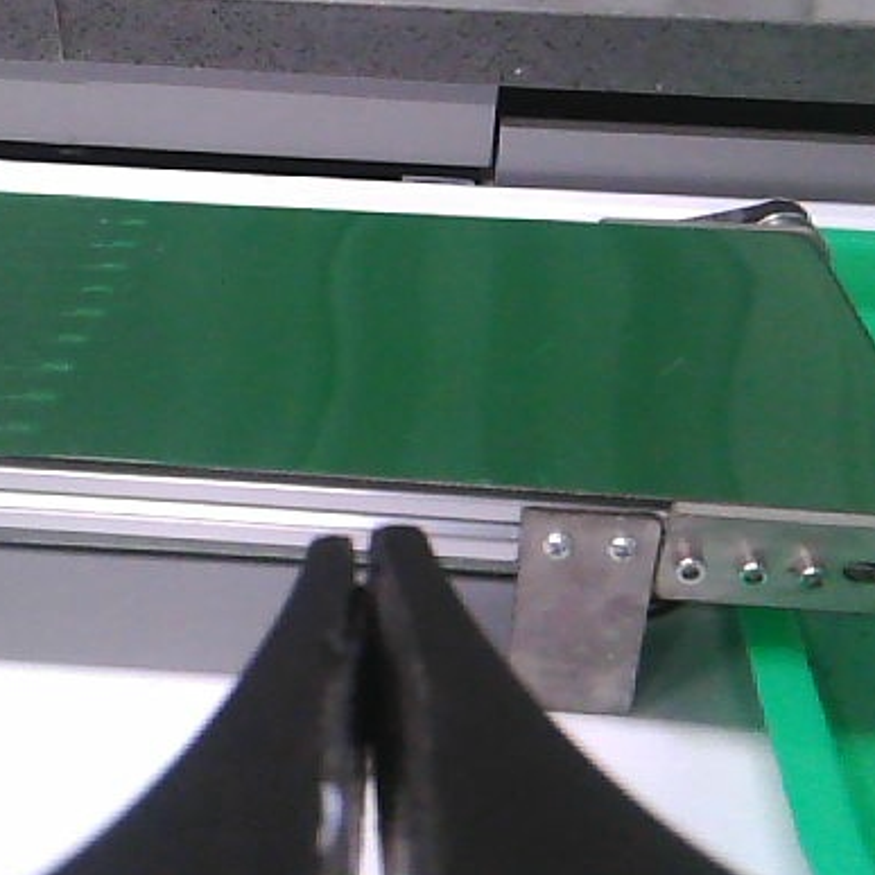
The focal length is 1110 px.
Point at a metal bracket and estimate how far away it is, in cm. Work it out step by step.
Position in the image: (584, 559)
Edge pixels: (516, 602), (644, 614)
Size in pixels = sqrt((644 - 516)**2 + (614 - 602)**2) = 129 px
Actual size ~ 3.2 cm
Depth = focal length * actual size / size in pixels = 1110 * 3.2 / 129 = 27.5 cm
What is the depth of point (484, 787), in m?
0.070
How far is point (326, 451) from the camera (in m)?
0.284
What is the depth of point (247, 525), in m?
0.282
